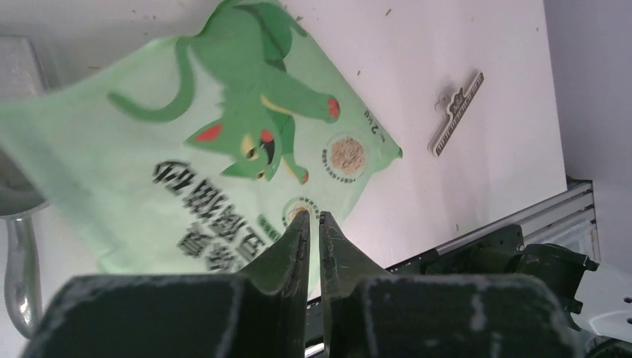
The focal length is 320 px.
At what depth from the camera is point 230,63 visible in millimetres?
287

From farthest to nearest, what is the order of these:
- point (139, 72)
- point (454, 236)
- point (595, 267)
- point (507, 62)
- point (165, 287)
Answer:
point (507, 62), point (454, 236), point (595, 267), point (139, 72), point (165, 287)

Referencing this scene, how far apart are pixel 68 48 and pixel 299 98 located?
20.9 centimetres

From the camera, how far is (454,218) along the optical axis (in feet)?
1.513

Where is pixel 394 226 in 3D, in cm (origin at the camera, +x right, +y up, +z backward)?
(10.1, -6.1, -42.0)

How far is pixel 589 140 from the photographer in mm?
566

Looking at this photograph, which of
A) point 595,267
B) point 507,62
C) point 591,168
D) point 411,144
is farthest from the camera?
point 591,168

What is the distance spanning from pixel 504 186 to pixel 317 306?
13.75 inches

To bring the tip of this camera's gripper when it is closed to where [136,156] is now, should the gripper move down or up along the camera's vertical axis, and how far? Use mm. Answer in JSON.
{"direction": "up", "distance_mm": 36}

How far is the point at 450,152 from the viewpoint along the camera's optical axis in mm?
454

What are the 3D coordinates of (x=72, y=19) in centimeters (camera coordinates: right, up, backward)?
(-21.6, 14.2, -28.0)

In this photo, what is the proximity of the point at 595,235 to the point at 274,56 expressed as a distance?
67.0 centimetres

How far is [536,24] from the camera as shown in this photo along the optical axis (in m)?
0.521

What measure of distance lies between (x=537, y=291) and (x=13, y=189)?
1.192 feet

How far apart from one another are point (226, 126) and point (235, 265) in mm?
122

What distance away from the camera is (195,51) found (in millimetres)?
277

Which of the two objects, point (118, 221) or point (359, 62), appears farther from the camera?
point (359, 62)

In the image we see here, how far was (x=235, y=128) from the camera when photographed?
0.288m

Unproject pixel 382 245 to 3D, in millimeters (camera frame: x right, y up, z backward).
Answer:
(84, -85, -414)

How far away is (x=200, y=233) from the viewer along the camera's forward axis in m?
0.254

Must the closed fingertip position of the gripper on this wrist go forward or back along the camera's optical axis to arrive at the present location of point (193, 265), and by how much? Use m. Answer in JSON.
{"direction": "forward", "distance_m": 0.101}

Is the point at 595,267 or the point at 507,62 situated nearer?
the point at 595,267

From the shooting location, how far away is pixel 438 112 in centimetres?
44.5

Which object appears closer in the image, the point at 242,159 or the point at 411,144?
the point at 242,159

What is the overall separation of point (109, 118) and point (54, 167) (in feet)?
0.166

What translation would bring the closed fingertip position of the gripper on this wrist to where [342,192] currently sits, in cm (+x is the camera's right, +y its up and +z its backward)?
(2.7, 0.5, -18.6)

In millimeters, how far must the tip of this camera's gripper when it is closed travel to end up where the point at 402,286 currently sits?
117
